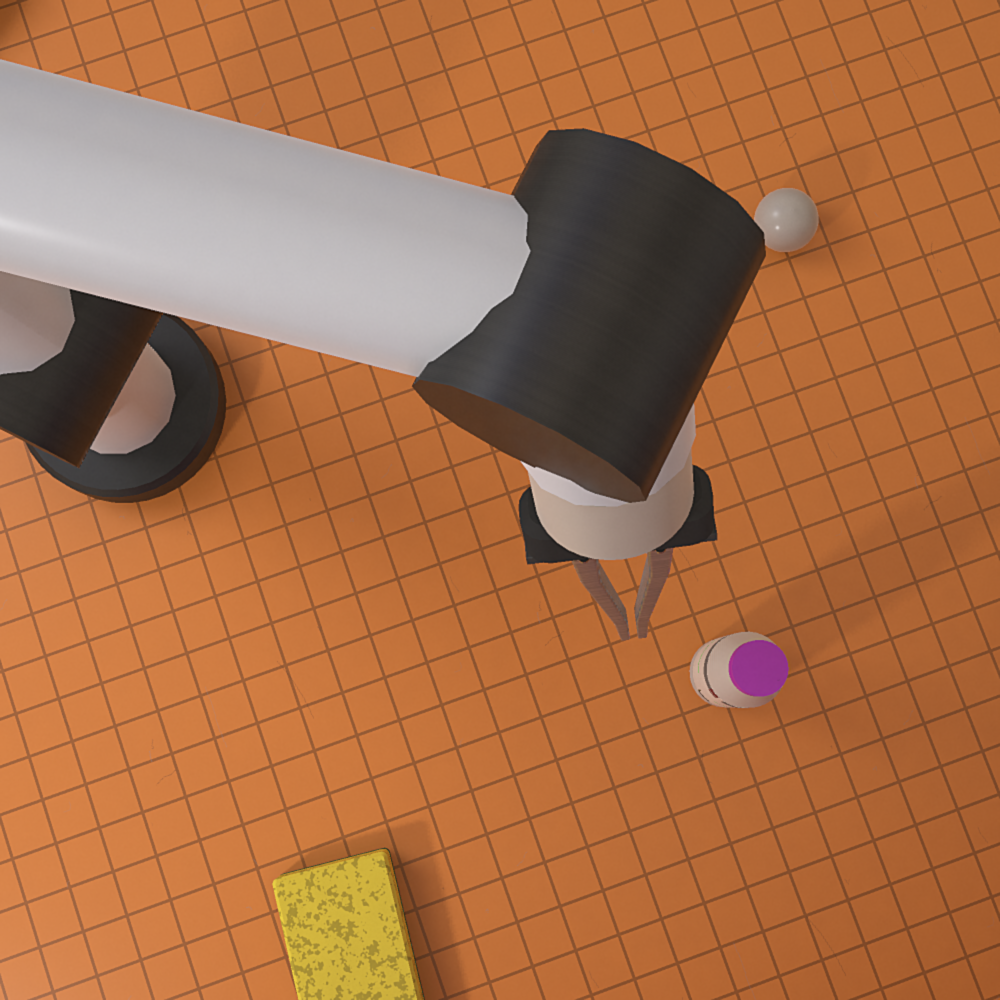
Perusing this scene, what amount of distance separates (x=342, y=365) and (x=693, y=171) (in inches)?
18.51

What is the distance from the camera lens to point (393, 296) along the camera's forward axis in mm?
508

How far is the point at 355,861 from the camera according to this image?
2.881ft

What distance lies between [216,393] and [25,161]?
419 mm

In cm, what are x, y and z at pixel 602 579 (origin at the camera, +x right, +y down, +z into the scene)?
(4.8, 3.7, 69.4)

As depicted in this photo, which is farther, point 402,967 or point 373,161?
point 402,967

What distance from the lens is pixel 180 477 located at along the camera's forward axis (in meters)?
0.913

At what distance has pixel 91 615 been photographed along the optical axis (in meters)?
0.924

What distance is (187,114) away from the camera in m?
0.518

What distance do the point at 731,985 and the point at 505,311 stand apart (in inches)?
21.44

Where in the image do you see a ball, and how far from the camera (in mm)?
(787, 219), 920 mm

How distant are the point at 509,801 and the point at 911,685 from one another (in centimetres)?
25.7

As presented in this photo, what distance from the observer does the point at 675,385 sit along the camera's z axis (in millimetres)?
516

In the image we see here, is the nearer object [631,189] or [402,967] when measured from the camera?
[631,189]

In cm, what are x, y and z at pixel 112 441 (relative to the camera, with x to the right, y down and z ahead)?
(-22.4, -3.4, 86.4)

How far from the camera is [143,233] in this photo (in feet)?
1.643

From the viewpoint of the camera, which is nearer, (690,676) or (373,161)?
(373,161)

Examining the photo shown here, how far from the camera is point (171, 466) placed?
2.957ft
